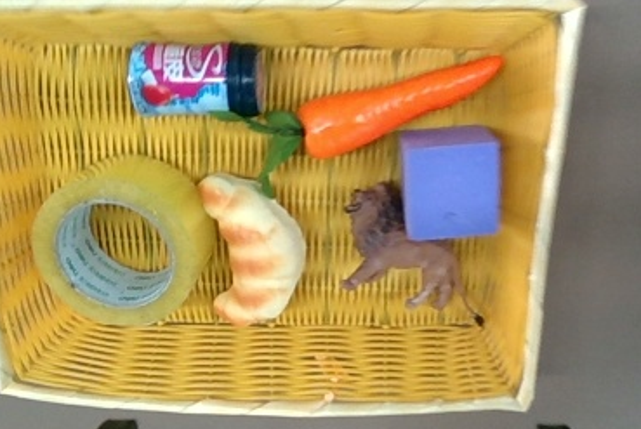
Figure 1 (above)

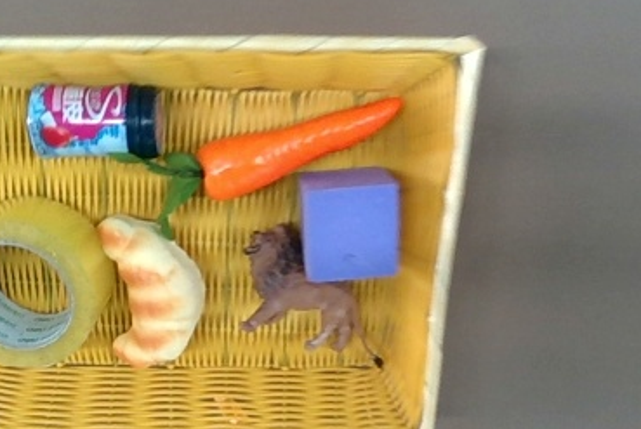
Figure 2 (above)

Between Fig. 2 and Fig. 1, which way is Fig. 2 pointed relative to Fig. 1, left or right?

Right

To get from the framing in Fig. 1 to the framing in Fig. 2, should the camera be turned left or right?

Right

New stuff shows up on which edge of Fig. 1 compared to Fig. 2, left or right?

Left

